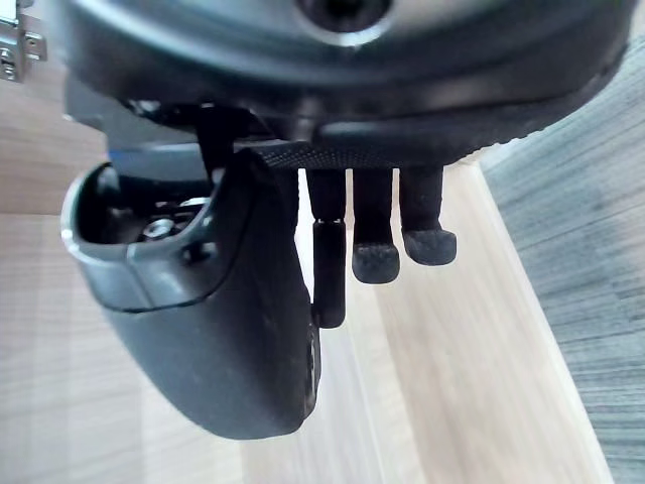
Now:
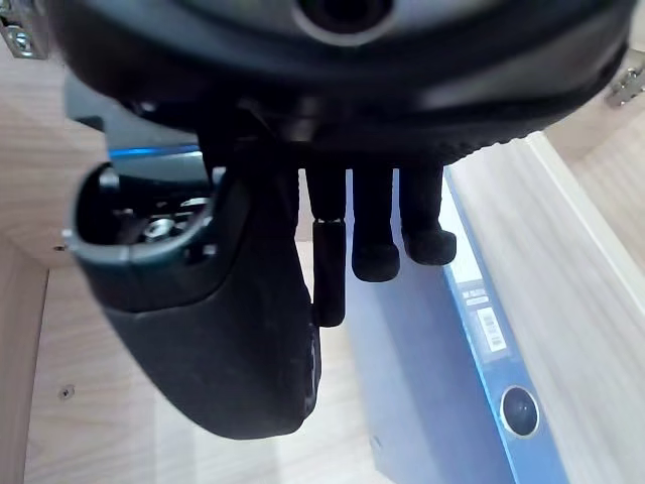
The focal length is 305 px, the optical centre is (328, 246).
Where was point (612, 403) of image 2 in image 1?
hidden
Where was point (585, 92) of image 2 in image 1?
on the gripper
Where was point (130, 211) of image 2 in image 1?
on the gripper
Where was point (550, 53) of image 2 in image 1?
on the gripper
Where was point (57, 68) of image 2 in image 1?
[29, 90]
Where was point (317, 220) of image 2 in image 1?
on the gripper
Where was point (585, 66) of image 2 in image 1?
on the gripper
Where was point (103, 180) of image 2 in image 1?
on the gripper
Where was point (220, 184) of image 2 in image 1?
on the gripper
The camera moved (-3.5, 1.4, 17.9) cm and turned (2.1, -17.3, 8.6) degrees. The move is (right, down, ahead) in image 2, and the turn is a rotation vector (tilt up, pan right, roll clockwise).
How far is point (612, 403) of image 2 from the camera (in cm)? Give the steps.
In image 1: hidden, so can't triangulate
Estimated depth: about 14.2 cm
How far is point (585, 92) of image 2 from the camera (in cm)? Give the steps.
In image 1: it moves with the camera, so can't triangulate
Estimated depth: about 5.2 cm
